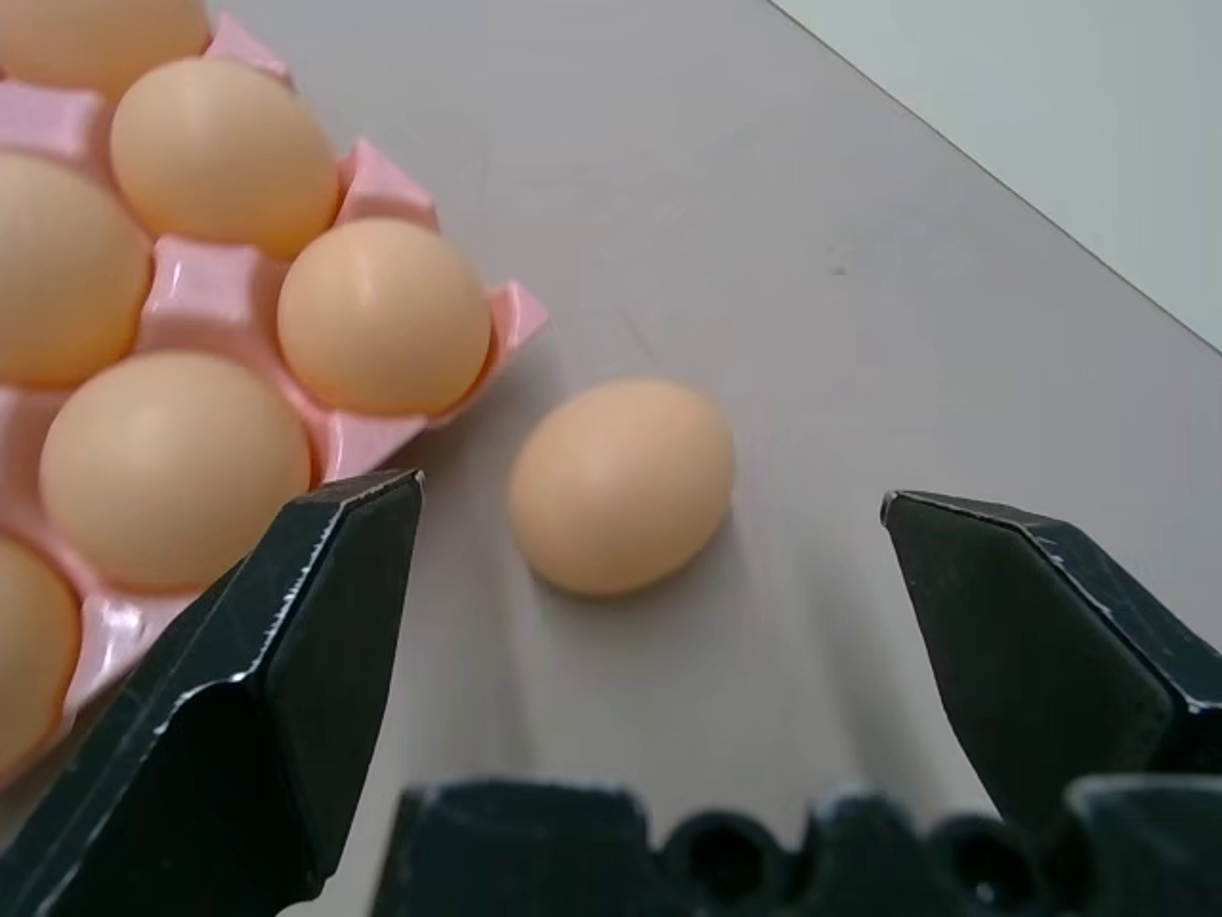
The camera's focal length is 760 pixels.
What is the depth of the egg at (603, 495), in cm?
14.4
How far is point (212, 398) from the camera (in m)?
0.116
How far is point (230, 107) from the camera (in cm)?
13.9
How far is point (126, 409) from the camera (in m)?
0.113
